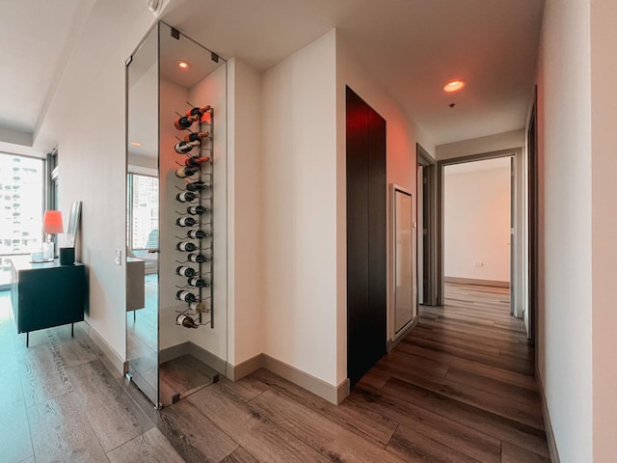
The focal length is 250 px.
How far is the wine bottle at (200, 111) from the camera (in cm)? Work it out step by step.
Edge pixels: (186, 111), (210, 110)
Physical span ≈ 20.4 cm
Apparent span = √((210 - 186)² + (111 - 110)²) = 24 px
Distance = focal length · physical span / apparent span = 250 · 20.4 / 24 = 212.5 cm
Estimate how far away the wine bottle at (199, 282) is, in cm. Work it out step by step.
Edge pixels: (187, 280), (208, 284)
Physical span ≈ 18.0 cm
Apparent span = √((208 - 187)² + (284 - 280)²) = 21 px
Distance = focal length · physical span / apparent span = 250 · 18.0 / 21 = 214.3 cm
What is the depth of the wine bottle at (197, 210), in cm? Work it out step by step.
Edge pixels: (186, 211), (208, 209)
Physical span ≈ 18.1 cm
Apparent span = √((208 - 186)² + (211 - 209)²) = 22 px
Distance = focal length · physical span / apparent span = 250 · 18.1 / 22 = 205.7 cm
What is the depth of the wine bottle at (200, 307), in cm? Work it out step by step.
Edge pixels: (188, 308), (209, 307)
Physical span ≈ 17.2 cm
Apparent span = √((209 - 188)² + (308 - 307)²) = 21 px
Distance = focal length · physical span / apparent span = 250 · 17.2 / 21 = 204.8 cm
